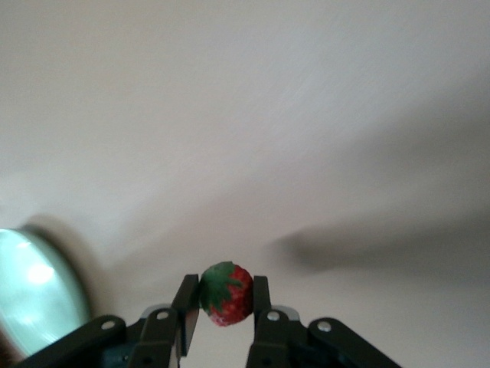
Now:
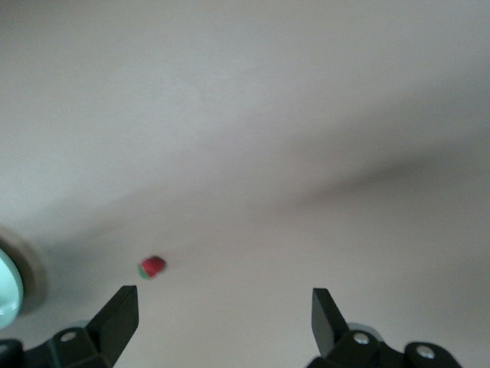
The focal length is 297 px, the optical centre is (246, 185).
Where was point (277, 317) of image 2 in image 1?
out of view
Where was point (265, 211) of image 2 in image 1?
out of view
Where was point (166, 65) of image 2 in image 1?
out of view
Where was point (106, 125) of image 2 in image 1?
out of view
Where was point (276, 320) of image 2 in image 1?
out of view
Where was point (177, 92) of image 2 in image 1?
out of view
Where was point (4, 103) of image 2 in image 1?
out of view
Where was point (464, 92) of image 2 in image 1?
out of view
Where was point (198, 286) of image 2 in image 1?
[406, 343]
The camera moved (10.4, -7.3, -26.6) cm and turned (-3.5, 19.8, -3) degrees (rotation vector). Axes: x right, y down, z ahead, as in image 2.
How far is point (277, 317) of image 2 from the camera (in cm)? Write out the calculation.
Match in image 1: out of view, so can't triangulate
Depth: about 46.9 cm
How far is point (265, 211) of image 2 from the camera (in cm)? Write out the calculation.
Match in image 1: out of view, so can't triangulate
Depth: about 42.4 cm
